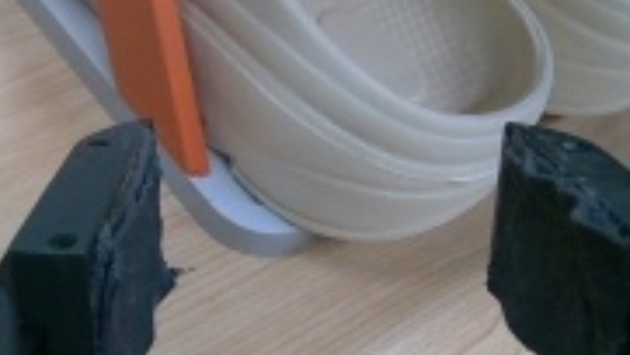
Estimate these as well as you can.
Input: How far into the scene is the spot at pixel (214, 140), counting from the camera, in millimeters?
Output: 218 millimeters
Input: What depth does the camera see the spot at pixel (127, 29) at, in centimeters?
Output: 20.5 centimeters
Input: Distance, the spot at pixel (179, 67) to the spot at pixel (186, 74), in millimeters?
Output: 3 millimeters
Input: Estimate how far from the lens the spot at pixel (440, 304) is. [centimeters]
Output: 23.2 centimeters
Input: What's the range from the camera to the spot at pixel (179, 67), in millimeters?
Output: 201 millimeters
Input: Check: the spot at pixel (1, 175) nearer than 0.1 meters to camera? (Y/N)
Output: N
